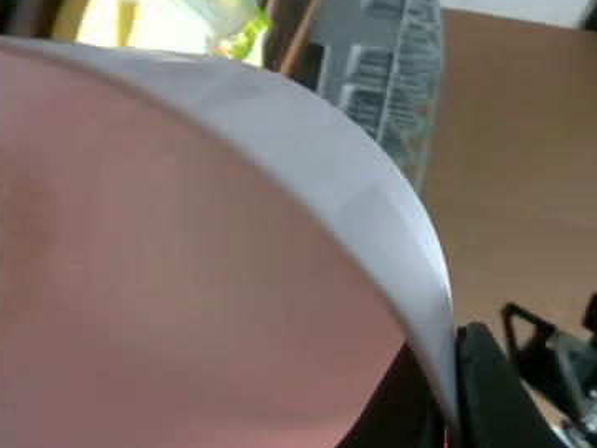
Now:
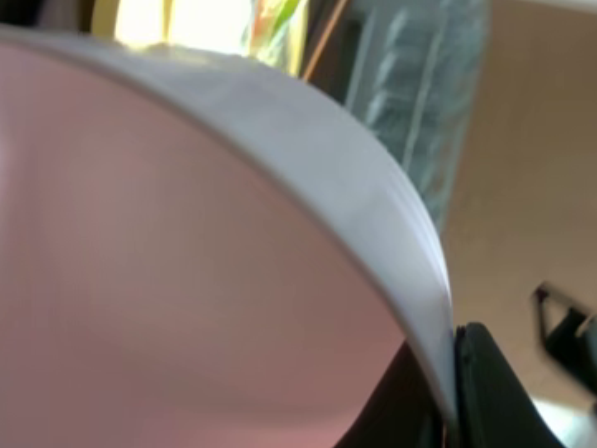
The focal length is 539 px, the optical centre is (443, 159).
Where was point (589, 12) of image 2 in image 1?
[547, 30]
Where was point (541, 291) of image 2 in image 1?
[509, 308]
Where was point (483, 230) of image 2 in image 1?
[452, 247]
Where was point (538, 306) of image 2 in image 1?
[506, 323]
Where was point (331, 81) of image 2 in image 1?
hidden
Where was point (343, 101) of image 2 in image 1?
hidden
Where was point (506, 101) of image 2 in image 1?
[470, 118]
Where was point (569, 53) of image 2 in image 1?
[529, 70]
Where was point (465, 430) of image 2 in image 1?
on the gripper
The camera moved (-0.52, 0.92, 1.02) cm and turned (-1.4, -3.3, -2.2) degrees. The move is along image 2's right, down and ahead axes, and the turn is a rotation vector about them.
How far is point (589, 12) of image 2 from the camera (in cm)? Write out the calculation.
In image 1: (547, 30)
Lens distortion: small
With the camera's turn undone = (547, 30) rotated by (1.4, 3.3, 2.2) degrees = (586, 19)
Shift in y = 19 − 12 = 7 px, too small to triangulate
Estimated depth ≈ 108.6 cm
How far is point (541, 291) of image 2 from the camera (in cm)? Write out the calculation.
In image 1: (509, 308)
Lens distortion: small
With the camera's turn undone = (509, 308) rotated by (1.4, 3.3, 2.2) degrees = (535, 298)
Shift in y = 298 − 291 = 7 px, too small to triangulate
Estimated depth ≈ 57.1 cm
